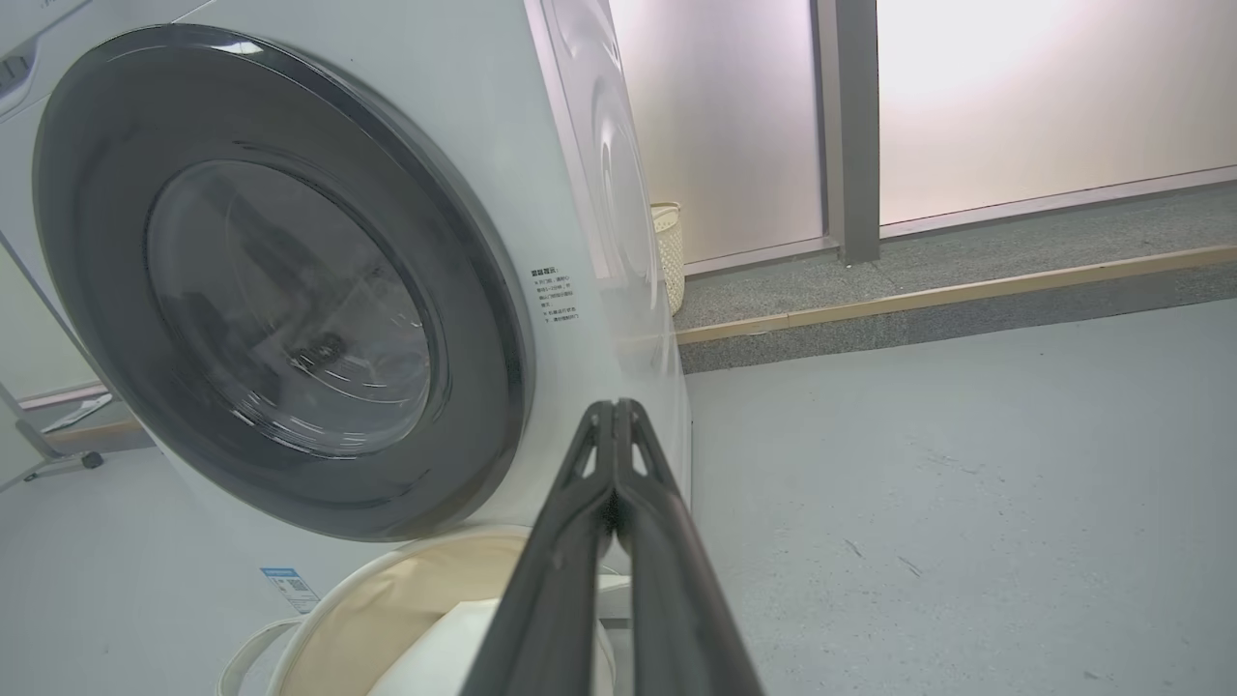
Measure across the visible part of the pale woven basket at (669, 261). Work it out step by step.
True size ≈ 25.6 cm
Edges: (665, 202), (674, 312)
Size in the image = √((674 - 665)² + (312 - 202)²) = 110 px
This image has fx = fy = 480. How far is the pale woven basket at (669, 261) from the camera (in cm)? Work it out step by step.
Distance = focal length × true size / size in the image = 480 × 25.6 / 110 = 111.7 cm
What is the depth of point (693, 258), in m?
1.339
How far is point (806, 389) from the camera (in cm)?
99.3
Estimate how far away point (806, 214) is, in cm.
126.0
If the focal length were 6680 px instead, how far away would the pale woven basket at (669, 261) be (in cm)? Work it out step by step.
Distance = focal length × true size / size in the image = 6680 × 25.6 / 110 = 1554.6 cm
